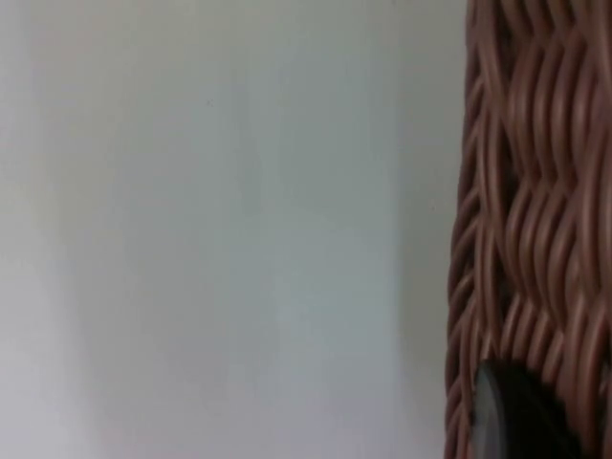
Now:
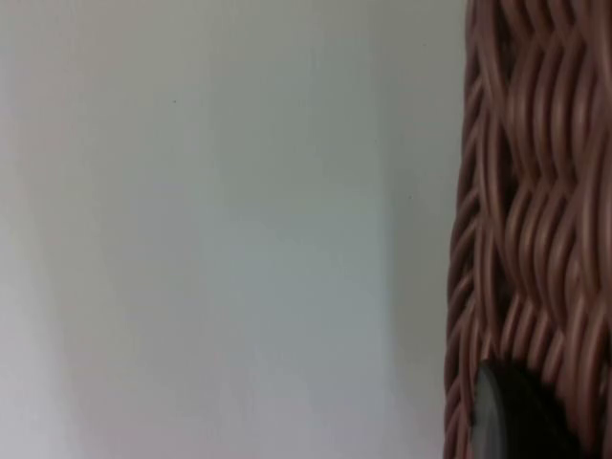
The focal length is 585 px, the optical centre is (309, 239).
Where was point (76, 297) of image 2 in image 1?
[101, 293]
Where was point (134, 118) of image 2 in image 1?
[168, 118]
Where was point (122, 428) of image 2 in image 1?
[139, 425]
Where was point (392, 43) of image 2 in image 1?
[426, 55]
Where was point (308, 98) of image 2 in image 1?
[340, 106]
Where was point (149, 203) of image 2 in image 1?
[178, 202]
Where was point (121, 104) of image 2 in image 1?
[157, 104]
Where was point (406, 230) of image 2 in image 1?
[430, 243]
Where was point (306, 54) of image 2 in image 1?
[340, 62]
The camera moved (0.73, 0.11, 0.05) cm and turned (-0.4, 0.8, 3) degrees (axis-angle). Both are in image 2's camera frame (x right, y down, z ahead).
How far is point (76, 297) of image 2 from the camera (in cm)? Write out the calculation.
Match in image 1: (101, 293)
Lens distortion: small
With the camera's turn undone = (101, 293) rotated by (0.4, -0.8, -3) degrees = (95, 300)
Parallax in x = 95 - 76 = 19 px
Pixels from centre = 95 - 309 = -214 px
Depth = (focal length × move right - pixels from centre × move ahead) / parallax = (585 × 0.73 - (-214) × 0.05) / 19 = (427.05 - (-10.7)) / 19 = 437.75 / 19 = 23.0 cm
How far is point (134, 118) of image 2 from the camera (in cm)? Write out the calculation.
Match in image 1: (168, 118)
Lens distortion: small
With the camera's turn undone = (168, 118) rotated by (0.4, -0.8, -3) degrees = (153, 121)
Parallax in x = 153 - 134 = 19 px
Pixels from centre = 153 - 309 = -156 px
Depth = (focal length × move right - pixels from centre × move ahead) / parallax = (585 × 0.73 - (-156) × 0.05) / 19 = (427.05 - (-7.8)) / 19 = 434.85 / 19 = 22.9 cm
